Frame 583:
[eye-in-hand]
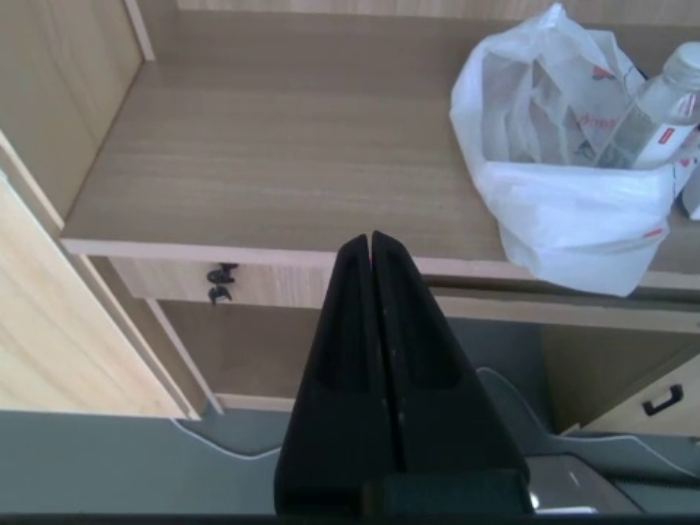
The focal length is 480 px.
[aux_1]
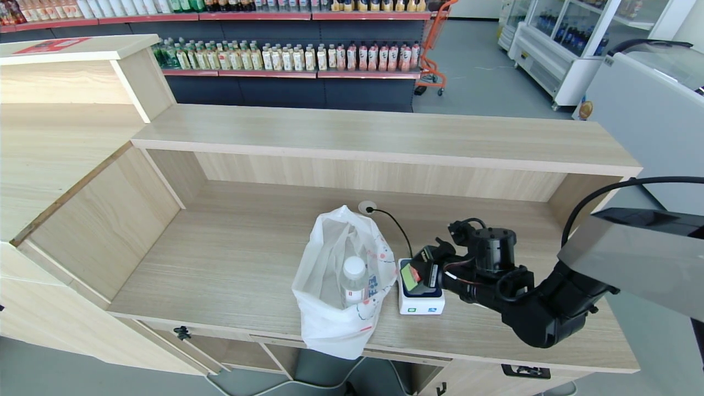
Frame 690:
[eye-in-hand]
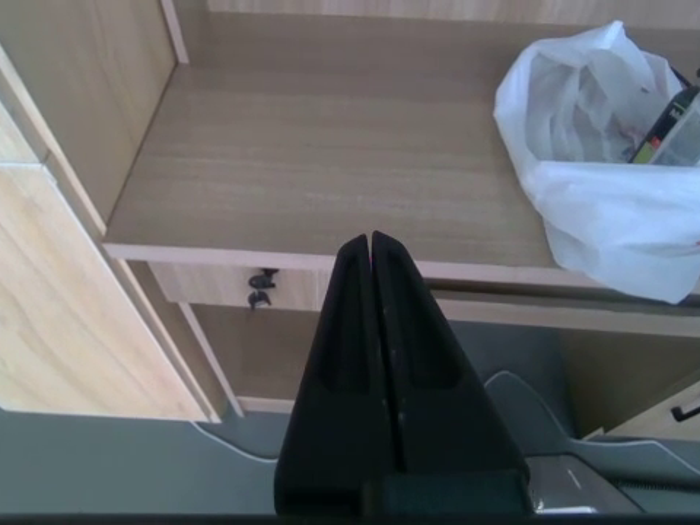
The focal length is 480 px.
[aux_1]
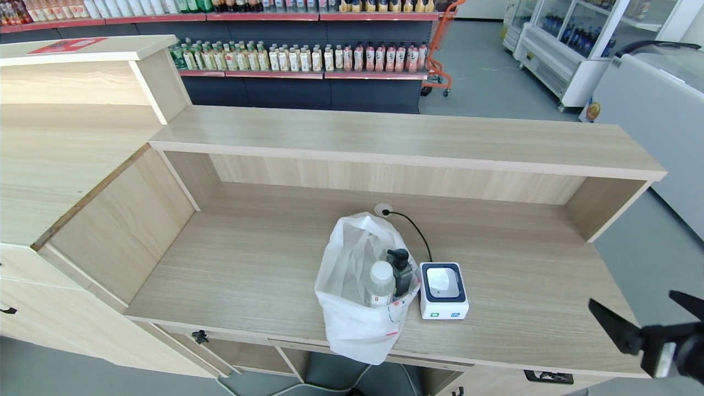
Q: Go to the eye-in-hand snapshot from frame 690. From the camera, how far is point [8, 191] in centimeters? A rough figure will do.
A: 40
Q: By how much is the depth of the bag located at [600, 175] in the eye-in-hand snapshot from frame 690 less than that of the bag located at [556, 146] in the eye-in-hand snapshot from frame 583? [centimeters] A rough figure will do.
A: 14
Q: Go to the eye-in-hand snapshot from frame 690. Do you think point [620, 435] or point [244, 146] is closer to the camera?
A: point [244, 146]
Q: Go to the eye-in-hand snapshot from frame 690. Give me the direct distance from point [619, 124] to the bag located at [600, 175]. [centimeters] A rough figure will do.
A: 20
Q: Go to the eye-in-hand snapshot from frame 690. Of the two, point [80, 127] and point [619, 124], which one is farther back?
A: point [619, 124]
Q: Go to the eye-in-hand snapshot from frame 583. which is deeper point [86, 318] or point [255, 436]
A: point [255, 436]
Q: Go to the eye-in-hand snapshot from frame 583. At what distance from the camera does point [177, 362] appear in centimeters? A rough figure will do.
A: 80
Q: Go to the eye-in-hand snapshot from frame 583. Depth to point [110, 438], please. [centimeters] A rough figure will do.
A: 101
